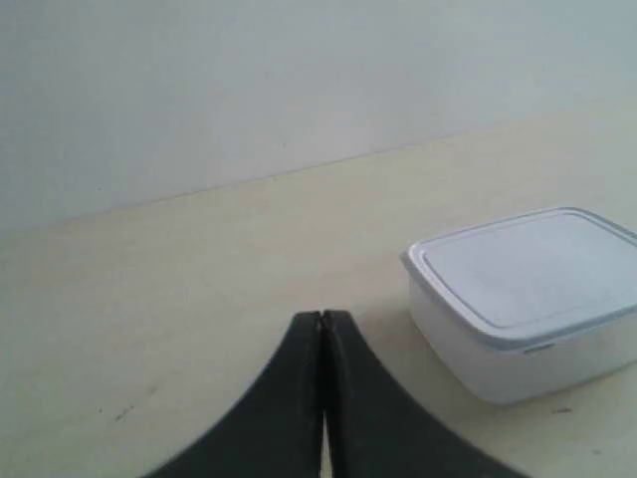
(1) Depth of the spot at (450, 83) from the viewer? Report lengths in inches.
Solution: 29.6
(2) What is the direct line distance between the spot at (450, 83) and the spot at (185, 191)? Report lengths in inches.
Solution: 16.8
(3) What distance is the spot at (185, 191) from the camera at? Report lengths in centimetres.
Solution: 68.3
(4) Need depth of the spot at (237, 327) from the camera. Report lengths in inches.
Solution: 17.0
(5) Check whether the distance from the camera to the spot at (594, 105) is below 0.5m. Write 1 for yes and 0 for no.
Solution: 0
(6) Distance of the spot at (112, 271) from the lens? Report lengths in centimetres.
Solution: 52.7
